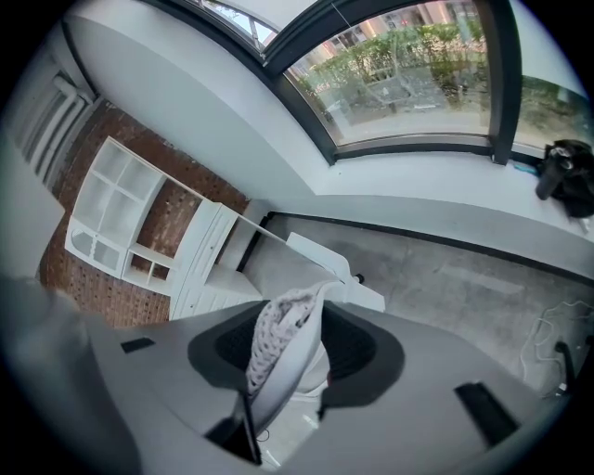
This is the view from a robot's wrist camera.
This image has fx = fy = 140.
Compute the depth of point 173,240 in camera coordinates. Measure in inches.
Approximately 46.5 inches

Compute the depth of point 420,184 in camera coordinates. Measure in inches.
Approximately 17.5 inches

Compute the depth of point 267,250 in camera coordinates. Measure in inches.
Approximately 61.6 inches

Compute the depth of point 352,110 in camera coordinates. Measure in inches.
Approximately 25.2 inches

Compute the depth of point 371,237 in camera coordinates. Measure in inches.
Approximately 35.1 inches

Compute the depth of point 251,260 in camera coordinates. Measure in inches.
Approximately 66.9 inches

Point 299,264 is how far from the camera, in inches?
Approximately 47.1 inches

